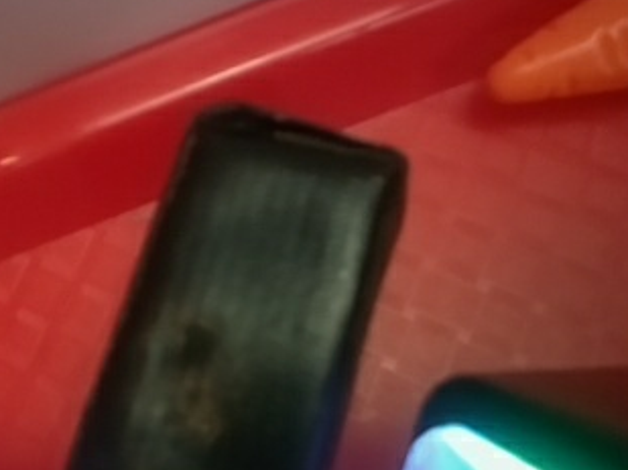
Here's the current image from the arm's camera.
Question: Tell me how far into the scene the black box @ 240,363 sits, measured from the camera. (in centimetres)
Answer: 6.1 centimetres.

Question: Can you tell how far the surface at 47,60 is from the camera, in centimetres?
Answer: 9.6 centimetres.

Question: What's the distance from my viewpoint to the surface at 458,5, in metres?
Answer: 0.106 metres.

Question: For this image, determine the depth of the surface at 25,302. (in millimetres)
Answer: 102 millimetres.

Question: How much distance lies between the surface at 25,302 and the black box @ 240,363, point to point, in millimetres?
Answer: 56 millimetres.

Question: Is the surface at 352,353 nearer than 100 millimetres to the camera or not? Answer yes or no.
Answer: Yes.

